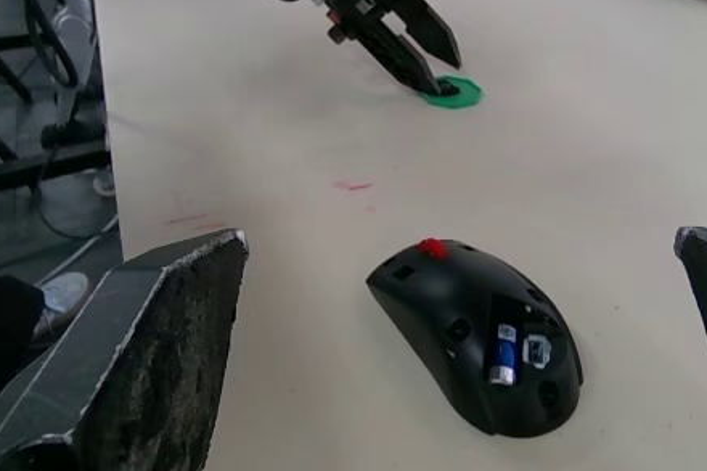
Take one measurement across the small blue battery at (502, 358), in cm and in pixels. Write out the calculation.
Physical size ≈ 2.4 cm
Opposite edges: (501, 385), (505, 325)
Size in pixels = sqrt((505 - 501)^2 + (385 - 325)^2) = 60 px
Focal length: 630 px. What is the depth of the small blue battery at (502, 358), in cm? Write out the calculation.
Depth = focal length * physical size / size in pixels = 630 * 2.4 / 60 = 25.2 cm
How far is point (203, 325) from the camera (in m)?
0.083
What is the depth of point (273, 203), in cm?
35.6
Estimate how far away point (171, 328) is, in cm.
7.2
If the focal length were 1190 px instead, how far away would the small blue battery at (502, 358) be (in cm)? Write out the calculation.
Depth = focal length * physical size / size in pixels = 1190 * 2.4 / 60 = 47.6 cm
